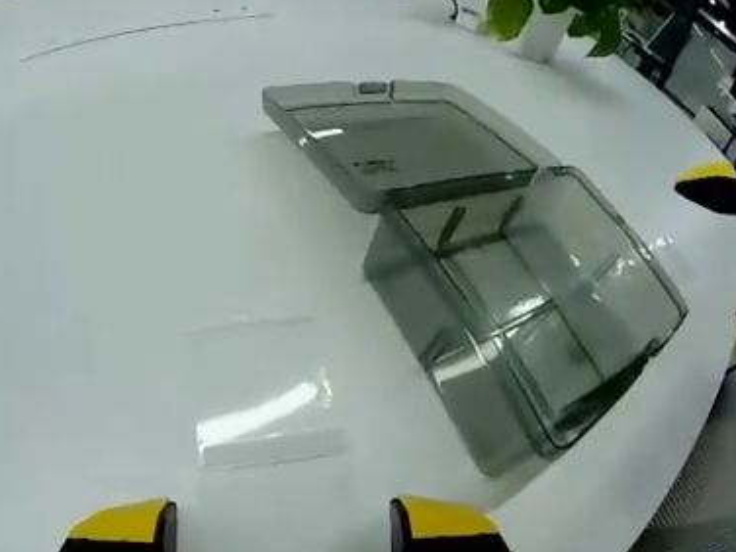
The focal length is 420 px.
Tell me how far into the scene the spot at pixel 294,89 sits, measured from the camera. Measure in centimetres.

Estimated at 23.6 cm.

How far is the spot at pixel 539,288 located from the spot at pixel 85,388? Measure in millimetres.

Estimated: 232 mm.

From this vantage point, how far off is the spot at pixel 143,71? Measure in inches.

11.0 in, roughly.

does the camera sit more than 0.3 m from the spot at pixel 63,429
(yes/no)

No

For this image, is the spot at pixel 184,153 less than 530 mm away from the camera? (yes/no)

Yes

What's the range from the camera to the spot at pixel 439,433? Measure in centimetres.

Depth: 15.6 cm.

